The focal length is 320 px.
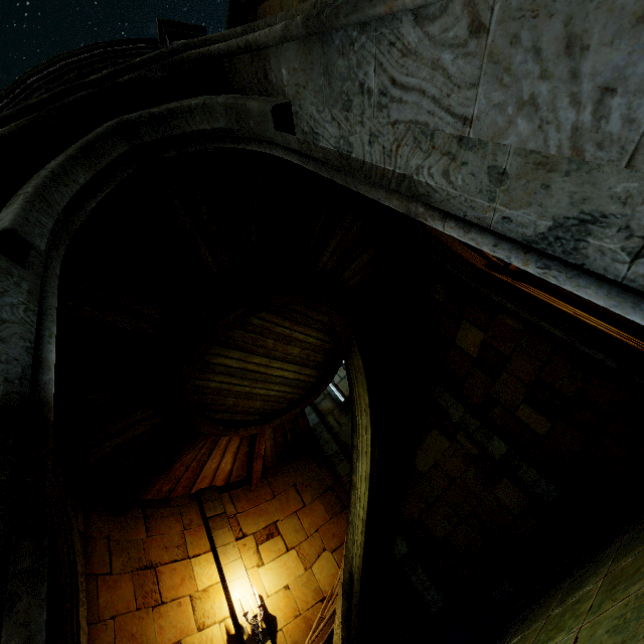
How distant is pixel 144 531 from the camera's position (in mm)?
6742

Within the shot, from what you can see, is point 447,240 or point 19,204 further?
point 447,240

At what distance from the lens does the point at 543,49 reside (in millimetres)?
688

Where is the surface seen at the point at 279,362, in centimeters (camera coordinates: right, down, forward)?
(-90, 86, 677)

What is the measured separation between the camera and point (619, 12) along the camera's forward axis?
1.89 feet

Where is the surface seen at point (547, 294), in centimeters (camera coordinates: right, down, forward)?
(376, -46, 536)

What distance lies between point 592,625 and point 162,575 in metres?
6.88

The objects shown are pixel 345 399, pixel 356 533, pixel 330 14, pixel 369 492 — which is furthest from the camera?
pixel 345 399

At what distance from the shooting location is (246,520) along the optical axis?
320 inches

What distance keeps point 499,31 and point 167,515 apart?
30.4ft

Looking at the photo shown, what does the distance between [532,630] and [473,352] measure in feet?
15.6

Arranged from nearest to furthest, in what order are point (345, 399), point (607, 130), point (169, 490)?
point (607, 130)
point (169, 490)
point (345, 399)

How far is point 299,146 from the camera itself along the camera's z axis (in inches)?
69.5

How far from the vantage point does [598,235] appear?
0.75 meters

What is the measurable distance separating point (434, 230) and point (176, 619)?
8.67 meters

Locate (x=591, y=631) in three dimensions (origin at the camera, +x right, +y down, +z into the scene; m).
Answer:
(2.64, 3.03, 3.15)

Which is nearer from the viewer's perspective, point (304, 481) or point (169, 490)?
point (169, 490)

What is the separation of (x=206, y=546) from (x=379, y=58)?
904 centimetres

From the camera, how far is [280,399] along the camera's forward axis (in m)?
7.51

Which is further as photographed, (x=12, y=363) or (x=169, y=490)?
(x=169, y=490)

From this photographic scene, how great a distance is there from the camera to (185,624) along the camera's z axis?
5.91 meters

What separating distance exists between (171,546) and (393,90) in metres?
8.75

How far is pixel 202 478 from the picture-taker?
805 centimetres
